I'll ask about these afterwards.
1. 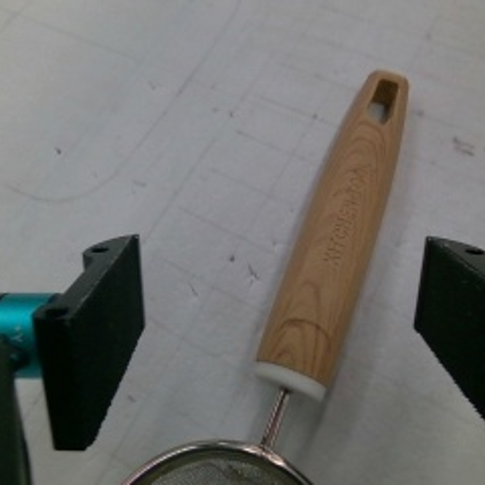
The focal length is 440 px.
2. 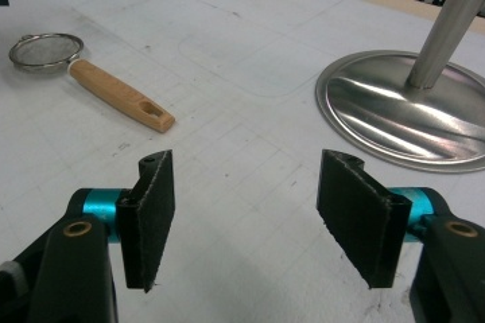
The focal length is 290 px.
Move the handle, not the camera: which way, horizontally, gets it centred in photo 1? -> left
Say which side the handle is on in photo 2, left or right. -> left
